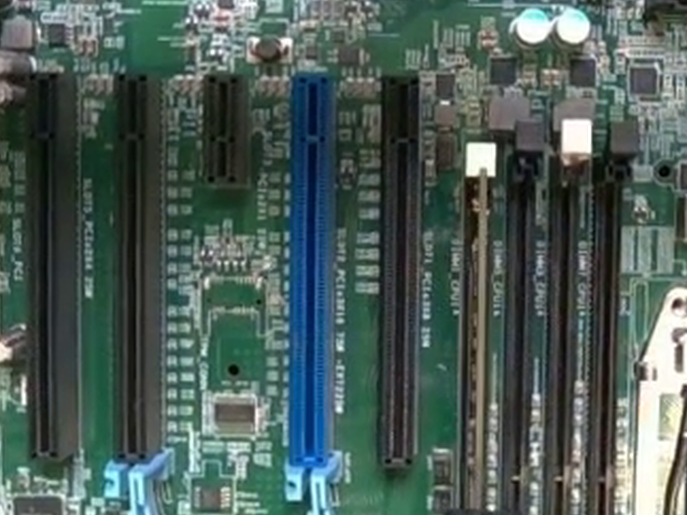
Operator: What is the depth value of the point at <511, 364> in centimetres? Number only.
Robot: 19.8
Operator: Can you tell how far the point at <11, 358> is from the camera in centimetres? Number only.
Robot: 20.1
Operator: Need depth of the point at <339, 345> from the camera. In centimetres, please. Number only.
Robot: 20.4
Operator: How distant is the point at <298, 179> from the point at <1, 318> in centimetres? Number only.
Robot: 8.1
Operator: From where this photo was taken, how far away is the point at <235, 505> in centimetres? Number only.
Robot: 20.9
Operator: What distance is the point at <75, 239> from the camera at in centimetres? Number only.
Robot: 20.6
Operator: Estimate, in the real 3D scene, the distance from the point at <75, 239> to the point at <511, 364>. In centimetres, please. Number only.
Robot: 10.8
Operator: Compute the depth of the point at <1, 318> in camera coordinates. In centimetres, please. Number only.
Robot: 21.0
